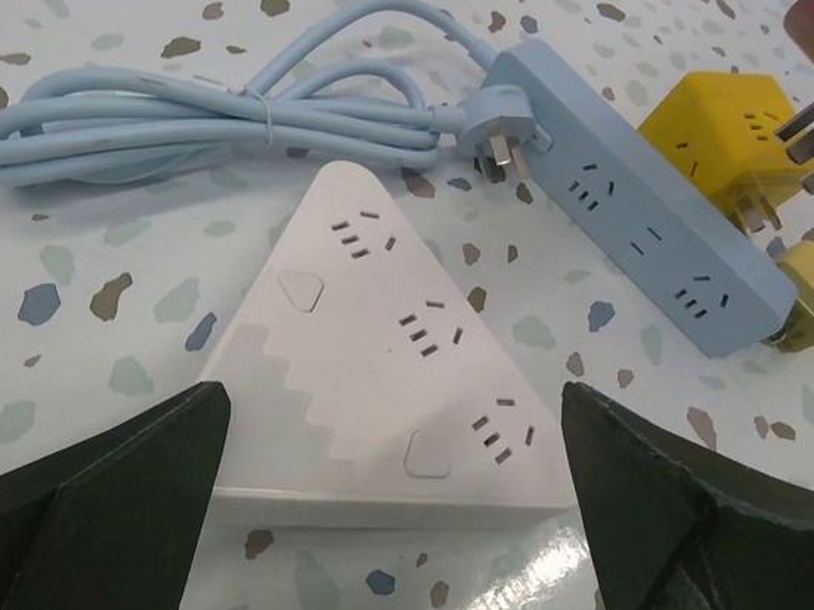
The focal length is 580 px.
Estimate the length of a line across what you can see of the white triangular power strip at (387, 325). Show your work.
Actual size ≈ 11.9 cm
Opposite edges: (387, 194), (387, 526)
Apparent size = 526 - 194 = 332 px
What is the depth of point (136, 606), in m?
0.100
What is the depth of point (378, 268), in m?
0.201
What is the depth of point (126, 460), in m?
0.097
